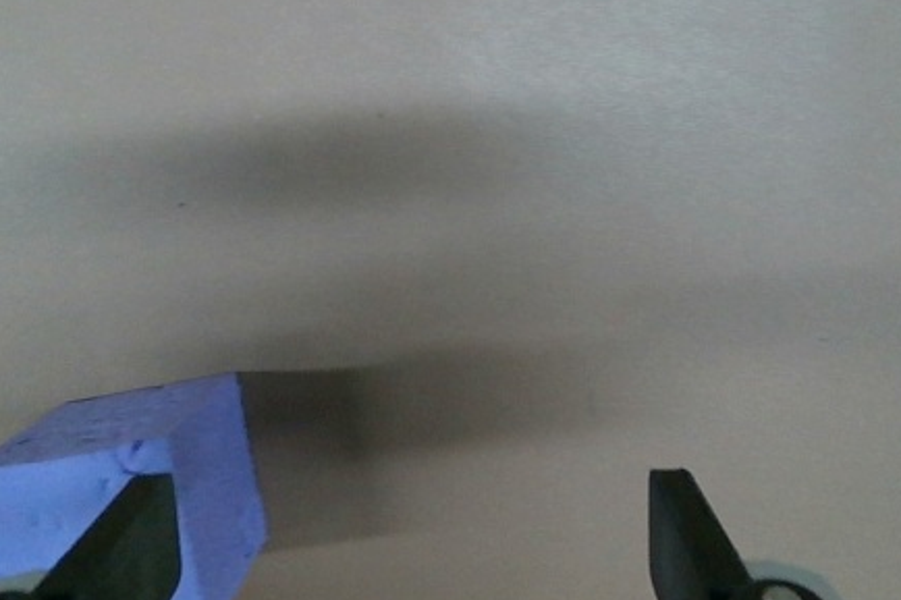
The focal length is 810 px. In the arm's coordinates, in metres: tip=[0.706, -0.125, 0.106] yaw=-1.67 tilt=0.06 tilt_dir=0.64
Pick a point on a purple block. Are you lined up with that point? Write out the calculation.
Purple block: at (219, 491)
Where the gripper would land: (445, 342)
Error right in the picture ≈ -0.069 m
Error up in the picture ≈ -0.038 m
Picture right, in the arm's axes = (cos(yaw), sin(yaw)) = (cos(-1.67), sin(-1.67)) = (-0.099, -0.995)
Picture up, in the arm's axes = (-sin(yaw), cos(yaw)) = (0.995, -0.099)
Move = error right × picture right + error up × picture up = -0.069 × (-0.099, -0.995) + (-0.038) × (0.995, -0.099) = (-0.031, 0.072) m
Target = tip + move = (0.706, -0.125) + (-0.031, 0.072) = (0.675, -0.053) m
Length of the move = √((-0.031)² + 0.072²) = 0.078 m
Lined up (within 0.02 m)? 0.078 ≥ 0.02, so no
